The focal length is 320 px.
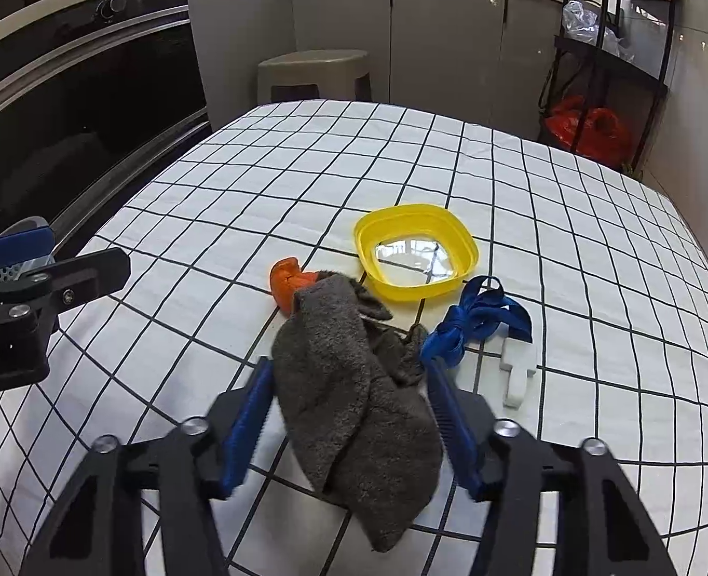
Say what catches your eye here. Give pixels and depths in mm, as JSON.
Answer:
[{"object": "desk", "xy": [581, 248], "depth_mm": 211}]

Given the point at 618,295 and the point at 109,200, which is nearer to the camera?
the point at 618,295

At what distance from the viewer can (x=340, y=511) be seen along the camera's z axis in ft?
0.353

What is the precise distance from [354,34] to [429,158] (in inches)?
34.69

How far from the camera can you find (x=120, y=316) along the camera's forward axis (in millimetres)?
176

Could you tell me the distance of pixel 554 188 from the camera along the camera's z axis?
0.271m

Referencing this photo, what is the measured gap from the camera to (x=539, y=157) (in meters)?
0.313

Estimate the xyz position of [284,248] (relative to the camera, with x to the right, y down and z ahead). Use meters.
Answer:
(-0.047, -0.027, 0.213)

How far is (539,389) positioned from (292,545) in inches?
5.48

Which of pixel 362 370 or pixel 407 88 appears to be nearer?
pixel 362 370

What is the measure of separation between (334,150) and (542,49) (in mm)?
885

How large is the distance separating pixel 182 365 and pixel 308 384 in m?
0.094

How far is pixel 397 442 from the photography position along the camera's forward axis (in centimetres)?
9.3

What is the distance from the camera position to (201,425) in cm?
7.2

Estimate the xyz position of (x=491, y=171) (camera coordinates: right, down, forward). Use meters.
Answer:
(0.138, -0.117, 0.283)

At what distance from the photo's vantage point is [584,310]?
0.172 meters

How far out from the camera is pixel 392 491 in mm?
89
